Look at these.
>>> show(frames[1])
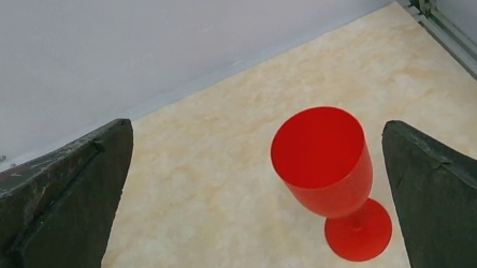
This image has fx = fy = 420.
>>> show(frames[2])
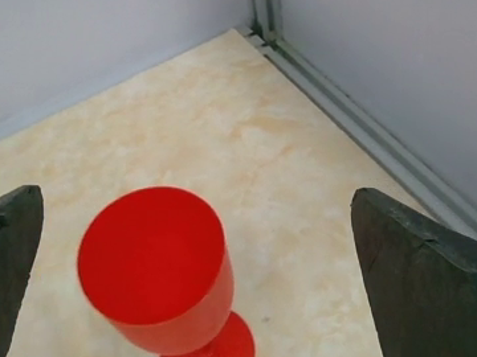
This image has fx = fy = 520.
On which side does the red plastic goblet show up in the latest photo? Left.
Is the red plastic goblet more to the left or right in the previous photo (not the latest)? Right.
